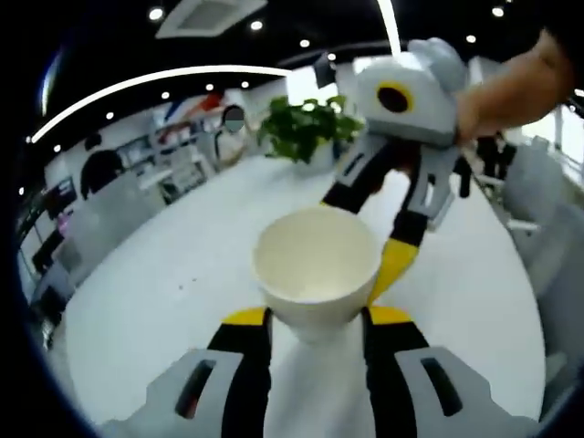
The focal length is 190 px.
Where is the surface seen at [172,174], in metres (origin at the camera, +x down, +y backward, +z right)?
(-0.650, -2.003, -1.811)

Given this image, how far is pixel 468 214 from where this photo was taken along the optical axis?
34.2 cm

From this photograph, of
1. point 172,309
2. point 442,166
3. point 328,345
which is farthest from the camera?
point 172,309

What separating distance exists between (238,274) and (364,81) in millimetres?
322

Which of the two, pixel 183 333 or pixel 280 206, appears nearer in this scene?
pixel 183 333

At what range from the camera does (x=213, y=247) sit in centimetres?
39.3

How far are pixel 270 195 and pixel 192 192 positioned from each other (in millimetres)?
536

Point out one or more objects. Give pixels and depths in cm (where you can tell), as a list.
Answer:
- round white table (155,293): 28.2 cm
- white paper cup (315,260)
- potted plant (306,129): 55.2 cm

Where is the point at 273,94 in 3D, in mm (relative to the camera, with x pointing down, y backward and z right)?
(-4164, -5142, -1239)

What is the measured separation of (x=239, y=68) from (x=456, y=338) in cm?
514.3

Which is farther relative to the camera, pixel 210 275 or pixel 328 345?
pixel 210 275

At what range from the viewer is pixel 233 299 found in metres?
0.265

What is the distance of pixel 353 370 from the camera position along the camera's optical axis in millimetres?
159

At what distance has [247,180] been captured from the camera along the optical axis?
0.783 meters

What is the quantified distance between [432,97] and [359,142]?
86mm

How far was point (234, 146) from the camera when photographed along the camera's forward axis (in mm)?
1562

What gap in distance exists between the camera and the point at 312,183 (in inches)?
24.09

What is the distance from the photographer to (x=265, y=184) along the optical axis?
684 mm
